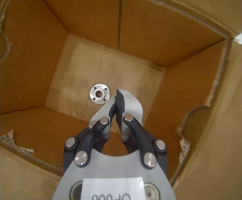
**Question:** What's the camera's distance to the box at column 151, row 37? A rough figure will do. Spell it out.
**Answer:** Six inches

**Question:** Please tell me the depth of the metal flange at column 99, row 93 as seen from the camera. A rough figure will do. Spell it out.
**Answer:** Ten inches

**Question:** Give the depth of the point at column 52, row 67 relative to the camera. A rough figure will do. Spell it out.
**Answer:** Nine inches

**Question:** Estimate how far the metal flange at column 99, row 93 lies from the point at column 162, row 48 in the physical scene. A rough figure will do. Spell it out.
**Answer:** Seven inches

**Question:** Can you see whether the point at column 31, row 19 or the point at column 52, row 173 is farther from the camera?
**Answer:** The point at column 31, row 19

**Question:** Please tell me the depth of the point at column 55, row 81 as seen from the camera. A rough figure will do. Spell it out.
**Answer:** Ten inches

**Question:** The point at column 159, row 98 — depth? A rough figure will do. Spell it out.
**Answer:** Nine inches

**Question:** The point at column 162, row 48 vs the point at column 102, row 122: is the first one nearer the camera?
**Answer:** No

